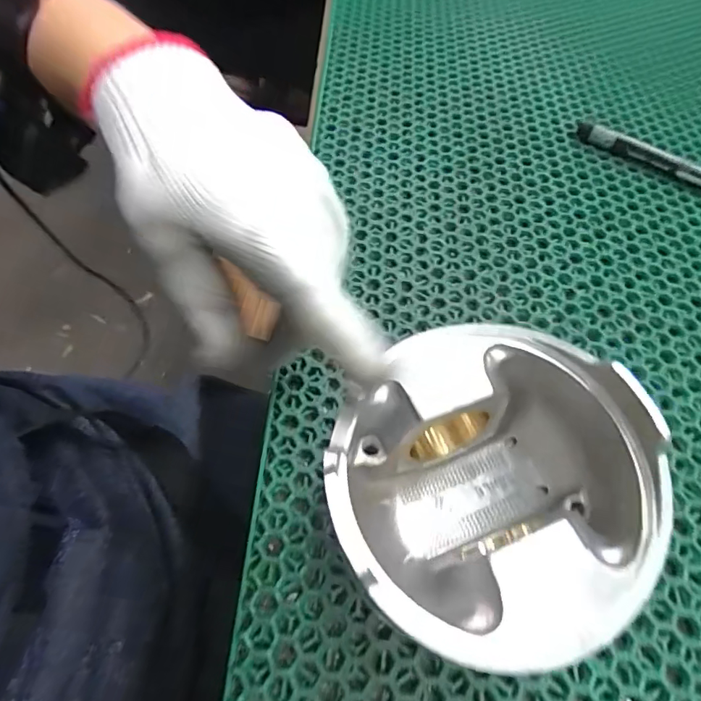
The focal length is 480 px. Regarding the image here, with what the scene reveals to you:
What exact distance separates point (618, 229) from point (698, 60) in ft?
0.864

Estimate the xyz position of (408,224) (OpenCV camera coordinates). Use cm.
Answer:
(4.1, -8.9, 32.6)

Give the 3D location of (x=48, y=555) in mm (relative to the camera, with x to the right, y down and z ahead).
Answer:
(-173, 115, 294)

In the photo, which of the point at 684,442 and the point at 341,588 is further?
the point at 684,442

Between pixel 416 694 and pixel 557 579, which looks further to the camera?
pixel 416 694

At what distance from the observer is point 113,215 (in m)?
1.031

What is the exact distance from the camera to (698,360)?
0.279 m

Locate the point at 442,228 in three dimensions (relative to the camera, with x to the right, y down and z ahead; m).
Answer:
(0.064, -0.086, 0.324)

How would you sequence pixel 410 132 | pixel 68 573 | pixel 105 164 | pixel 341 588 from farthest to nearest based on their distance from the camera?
1. pixel 105 164
2. pixel 410 132
3. pixel 68 573
4. pixel 341 588

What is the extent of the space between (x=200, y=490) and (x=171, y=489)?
0.072ft

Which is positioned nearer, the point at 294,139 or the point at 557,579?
the point at 557,579

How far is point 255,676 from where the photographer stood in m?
0.218

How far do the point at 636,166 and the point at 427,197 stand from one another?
0.164 meters

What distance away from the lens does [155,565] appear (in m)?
0.359

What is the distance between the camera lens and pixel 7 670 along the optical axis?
0.879 ft

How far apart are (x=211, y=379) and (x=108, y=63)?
0.370 meters

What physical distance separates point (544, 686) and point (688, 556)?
0.092 metres

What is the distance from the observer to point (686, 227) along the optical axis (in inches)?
12.73

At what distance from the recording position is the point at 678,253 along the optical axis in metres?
0.314

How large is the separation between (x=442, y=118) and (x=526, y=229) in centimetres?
12.6

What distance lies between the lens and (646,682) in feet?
0.700

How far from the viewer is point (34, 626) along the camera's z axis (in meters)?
0.275

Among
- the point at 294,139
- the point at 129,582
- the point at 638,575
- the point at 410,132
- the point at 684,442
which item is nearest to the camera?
the point at 638,575
